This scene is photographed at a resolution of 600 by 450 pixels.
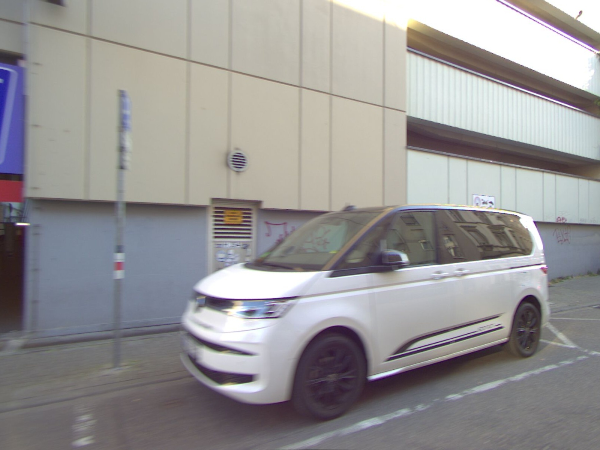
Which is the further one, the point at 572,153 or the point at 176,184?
the point at 572,153

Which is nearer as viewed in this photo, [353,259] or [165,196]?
[353,259]

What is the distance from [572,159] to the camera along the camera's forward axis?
1464cm

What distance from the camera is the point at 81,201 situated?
19.2 feet

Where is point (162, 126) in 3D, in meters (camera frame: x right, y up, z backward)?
(-2.30, 1.57, -6.28)

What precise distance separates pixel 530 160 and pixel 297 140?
1272 cm

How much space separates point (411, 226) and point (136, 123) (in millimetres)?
4597

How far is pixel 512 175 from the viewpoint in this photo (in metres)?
11.1

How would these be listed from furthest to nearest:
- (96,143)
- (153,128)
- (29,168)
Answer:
1. (153,128)
2. (96,143)
3. (29,168)

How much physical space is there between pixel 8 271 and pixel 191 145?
10794 millimetres

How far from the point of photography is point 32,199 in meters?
5.56

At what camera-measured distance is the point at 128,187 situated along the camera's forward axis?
604cm

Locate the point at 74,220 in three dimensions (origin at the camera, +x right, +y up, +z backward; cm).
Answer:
(-346, 6, -580)

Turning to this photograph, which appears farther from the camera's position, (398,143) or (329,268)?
(398,143)

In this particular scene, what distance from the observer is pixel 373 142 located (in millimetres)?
8439

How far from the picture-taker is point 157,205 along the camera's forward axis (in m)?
6.39

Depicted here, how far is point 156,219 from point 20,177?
6.22 feet

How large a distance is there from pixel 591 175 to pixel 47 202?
1800 cm

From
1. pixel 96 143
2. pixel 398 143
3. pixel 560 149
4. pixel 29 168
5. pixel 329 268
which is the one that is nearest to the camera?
pixel 329 268

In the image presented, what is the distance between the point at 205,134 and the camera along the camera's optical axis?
21.7 feet

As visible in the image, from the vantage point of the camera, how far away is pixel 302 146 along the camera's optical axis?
7.54 meters

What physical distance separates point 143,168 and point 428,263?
184 inches

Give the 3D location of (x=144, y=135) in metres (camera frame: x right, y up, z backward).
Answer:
(-2.53, 1.41, -6.13)
